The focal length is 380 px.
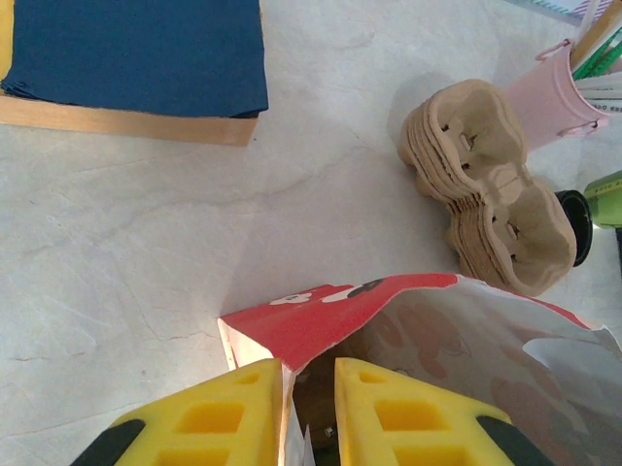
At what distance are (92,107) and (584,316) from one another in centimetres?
58.9

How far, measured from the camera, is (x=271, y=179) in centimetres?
38.1

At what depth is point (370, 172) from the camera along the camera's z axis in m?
0.420

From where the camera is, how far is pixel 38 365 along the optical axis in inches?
11.47

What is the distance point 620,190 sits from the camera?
45.5 cm

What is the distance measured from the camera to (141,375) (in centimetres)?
31.3

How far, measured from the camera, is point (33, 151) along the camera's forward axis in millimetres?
317

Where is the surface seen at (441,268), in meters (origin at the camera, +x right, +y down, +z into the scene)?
(0.152, 0.038, 0.426)

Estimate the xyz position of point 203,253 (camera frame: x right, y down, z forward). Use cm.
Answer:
(-9.2, 1.8, 34.6)

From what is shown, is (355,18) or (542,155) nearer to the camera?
(355,18)

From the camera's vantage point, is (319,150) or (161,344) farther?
(319,150)

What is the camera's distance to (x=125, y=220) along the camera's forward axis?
330mm

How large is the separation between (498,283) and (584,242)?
19.1 centimetres

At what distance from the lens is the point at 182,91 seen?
320 millimetres

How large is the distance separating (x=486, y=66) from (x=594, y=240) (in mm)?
278

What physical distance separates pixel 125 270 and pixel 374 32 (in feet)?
1.268

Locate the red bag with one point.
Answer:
[369, 302]

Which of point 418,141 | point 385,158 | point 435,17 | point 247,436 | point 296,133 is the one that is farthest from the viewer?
point 435,17
